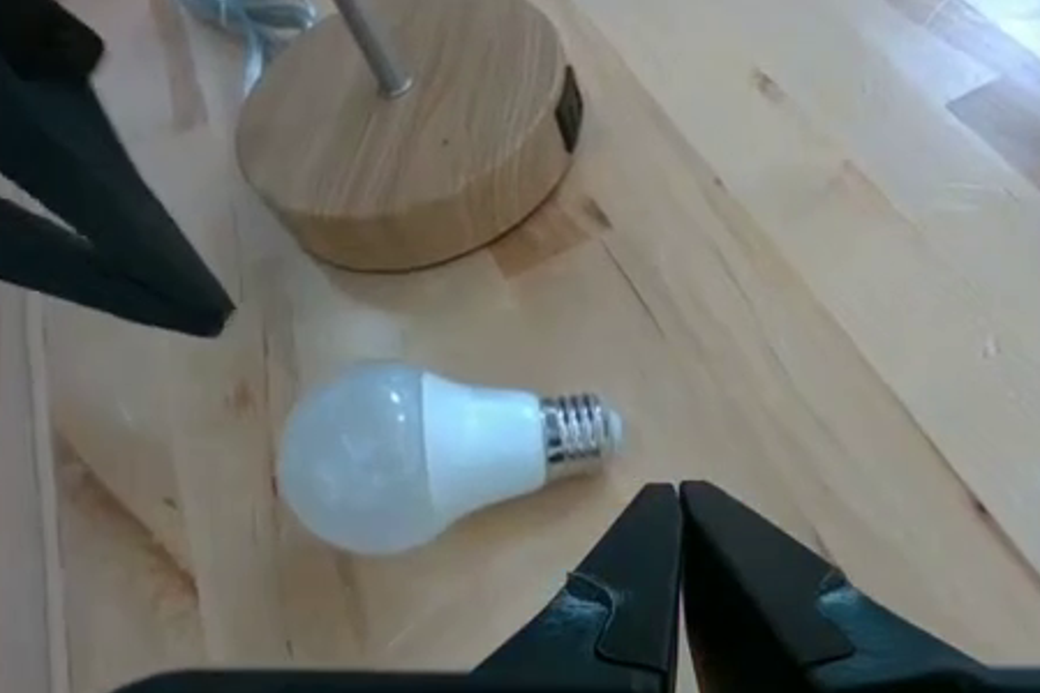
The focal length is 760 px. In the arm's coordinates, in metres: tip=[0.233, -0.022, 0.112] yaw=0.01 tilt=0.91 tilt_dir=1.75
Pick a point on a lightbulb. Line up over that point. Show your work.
Lightbulb: pixel (412, 449)
Where the gripper would land: (761, 663)
Offset right in the picture ≈ -0.087 m
Offset up in the picture ≈ 0.051 m
Picture right, in the arm's axes = (cos(yaw), sin(yaw)) = (cos(0.01), sin(0.01)) = (1.000, 0.010)
Picture up, in the arm's axes = (-sin(yaw), cos(yaw)) = (-0.010, 1.000)
Move = offset right × picture right + offset up × picture up = -0.087 × (1.000, 0.010) + 0.051 × (-0.010, 1.000) = (-0.088, 0.050) m
New position = tip + move = (0.233, -0.022) + (-0.088, 0.050) = (0.145, 0.028) m
Distance to move = √((-0.088)² + 0.050²) = 0.101 m
Already lined up (within 0.02 m)? 0.101 ≥ 0.02, so no
